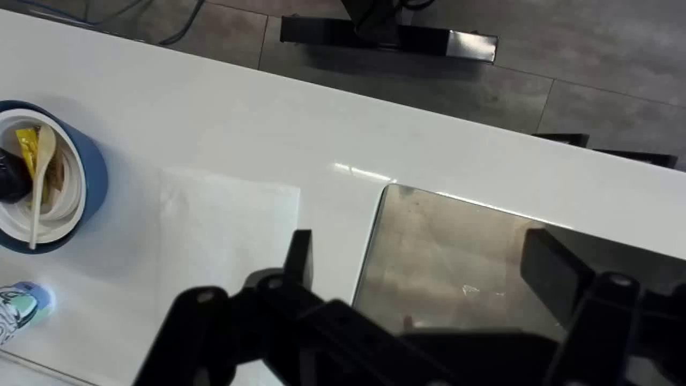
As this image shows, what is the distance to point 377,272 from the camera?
470 millimetres

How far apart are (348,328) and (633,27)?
4.675ft

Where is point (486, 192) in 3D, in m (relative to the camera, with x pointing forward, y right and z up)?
(0.435, 0.157, 0.002)

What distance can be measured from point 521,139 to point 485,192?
0.068 meters

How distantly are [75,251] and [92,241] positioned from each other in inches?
1.23

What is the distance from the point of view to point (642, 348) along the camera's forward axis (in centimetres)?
11.3

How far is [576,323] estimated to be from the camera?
0.091 m

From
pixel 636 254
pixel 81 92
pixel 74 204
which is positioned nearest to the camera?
pixel 636 254

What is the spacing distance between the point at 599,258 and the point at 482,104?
878 millimetres

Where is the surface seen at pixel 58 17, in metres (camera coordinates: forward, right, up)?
(1.352, -0.982, 0.609)

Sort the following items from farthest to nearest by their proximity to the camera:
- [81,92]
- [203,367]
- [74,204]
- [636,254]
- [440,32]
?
1. [440,32]
2. [81,92]
3. [74,204]
4. [636,254]
5. [203,367]

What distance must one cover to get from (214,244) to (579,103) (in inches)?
45.56

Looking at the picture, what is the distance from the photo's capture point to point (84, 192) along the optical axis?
444 mm

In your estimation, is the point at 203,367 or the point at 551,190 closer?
the point at 203,367

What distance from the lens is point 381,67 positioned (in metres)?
1.251

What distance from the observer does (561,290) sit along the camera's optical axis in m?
0.132

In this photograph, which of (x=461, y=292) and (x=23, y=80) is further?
(x=23, y=80)

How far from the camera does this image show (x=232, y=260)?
495 millimetres

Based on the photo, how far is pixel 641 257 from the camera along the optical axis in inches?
16.68

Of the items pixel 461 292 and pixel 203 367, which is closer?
pixel 203 367

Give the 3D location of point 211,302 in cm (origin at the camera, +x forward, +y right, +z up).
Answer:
(10.5, -3.6, -2.9)

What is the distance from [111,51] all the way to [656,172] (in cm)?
62.8

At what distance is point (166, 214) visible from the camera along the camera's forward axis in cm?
50.0
